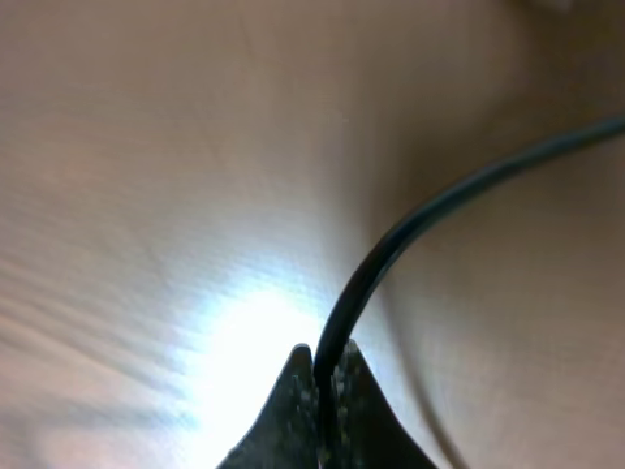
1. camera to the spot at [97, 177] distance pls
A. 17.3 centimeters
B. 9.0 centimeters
A
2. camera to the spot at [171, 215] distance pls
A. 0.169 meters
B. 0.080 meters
A
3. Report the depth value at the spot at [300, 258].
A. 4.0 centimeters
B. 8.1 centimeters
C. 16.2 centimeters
C
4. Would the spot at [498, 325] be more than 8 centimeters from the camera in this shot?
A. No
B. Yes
B
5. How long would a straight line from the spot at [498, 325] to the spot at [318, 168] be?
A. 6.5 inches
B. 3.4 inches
B
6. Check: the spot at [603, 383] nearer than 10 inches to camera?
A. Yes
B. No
A
